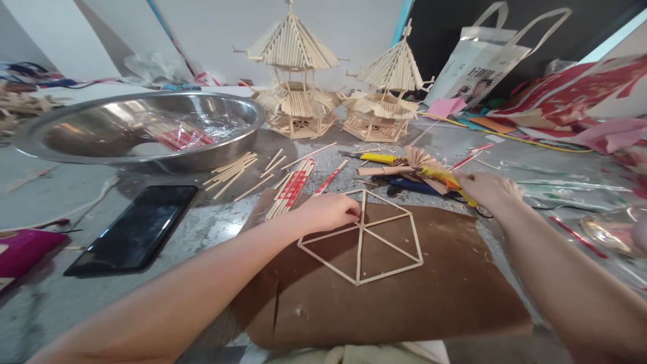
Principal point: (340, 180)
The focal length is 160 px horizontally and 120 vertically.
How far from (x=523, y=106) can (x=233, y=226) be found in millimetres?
1083

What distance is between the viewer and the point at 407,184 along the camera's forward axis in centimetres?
34.2

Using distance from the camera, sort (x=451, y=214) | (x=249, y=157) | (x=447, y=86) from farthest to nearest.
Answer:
(x=447, y=86) > (x=249, y=157) > (x=451, y=214)

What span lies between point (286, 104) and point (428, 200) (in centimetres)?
41.5

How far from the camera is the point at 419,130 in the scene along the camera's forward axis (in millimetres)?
564

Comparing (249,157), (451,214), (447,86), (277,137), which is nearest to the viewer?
(451,214)

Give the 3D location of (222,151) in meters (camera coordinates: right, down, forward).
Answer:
(-0.235, -0.078, 0.320)

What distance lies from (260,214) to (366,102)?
425 millimetres

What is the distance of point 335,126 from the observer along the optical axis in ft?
1.72

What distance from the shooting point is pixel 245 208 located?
0.28 metres

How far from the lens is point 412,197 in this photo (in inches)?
13.13

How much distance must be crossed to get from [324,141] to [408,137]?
10.83 inches

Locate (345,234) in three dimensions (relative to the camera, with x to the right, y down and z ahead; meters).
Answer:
(0.008, 0.115, 0.257)

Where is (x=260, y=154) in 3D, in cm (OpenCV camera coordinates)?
(-19.1, -8.4, 38.6)

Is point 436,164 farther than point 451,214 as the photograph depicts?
Yes

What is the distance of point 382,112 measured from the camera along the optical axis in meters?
0.40

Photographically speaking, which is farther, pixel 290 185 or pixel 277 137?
pixel 277 137

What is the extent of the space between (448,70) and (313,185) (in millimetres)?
808

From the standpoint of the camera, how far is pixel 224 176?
0.32m

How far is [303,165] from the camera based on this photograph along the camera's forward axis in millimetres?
371

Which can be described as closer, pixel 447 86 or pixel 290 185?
pixel 290 185

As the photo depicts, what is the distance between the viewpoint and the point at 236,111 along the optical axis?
35.7 cm

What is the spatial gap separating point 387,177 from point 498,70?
67.6 centimetres
